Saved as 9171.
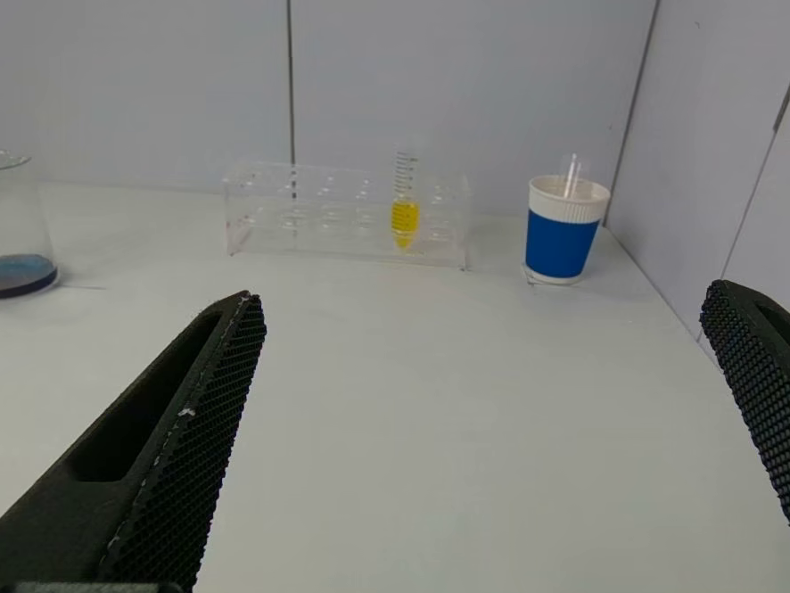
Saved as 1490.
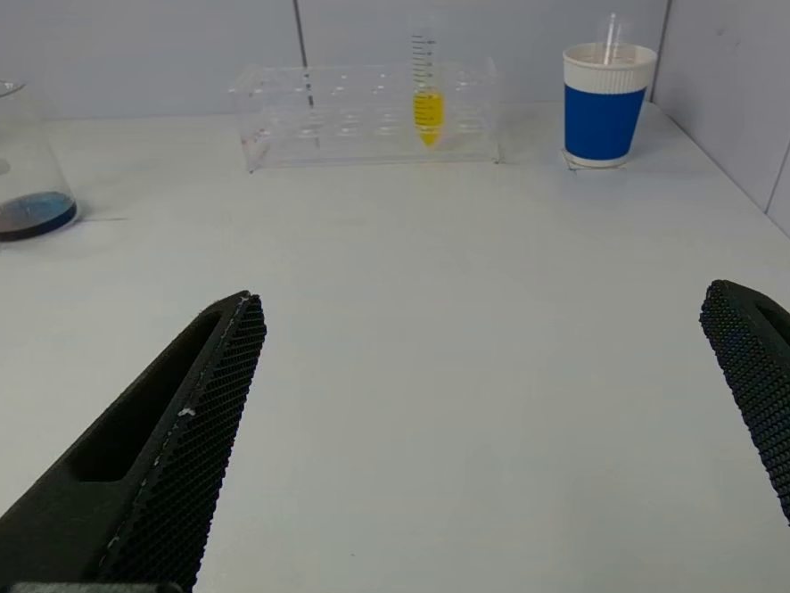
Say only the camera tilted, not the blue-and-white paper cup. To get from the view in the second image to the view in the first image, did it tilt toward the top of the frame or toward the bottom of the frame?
toward the top of the frame
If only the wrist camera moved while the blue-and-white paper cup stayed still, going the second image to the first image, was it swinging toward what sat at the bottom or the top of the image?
the top
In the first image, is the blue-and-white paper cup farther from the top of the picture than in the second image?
yes
